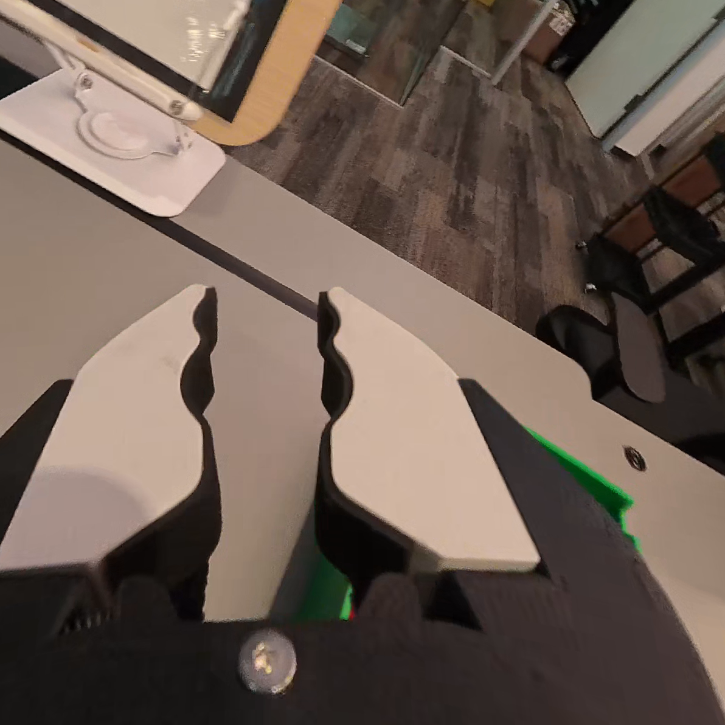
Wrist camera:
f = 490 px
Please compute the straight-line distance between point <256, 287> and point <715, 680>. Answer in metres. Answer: Approximately 0.600 metres
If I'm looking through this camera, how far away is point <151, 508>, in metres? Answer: Approximately 0.068 metres
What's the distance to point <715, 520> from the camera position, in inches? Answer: Approximately 29.3 inches
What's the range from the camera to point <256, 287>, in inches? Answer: Approximately 19.7 inches
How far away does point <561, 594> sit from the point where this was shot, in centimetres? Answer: Approximately 6.8 centimetres
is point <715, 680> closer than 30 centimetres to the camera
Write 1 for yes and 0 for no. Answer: 0
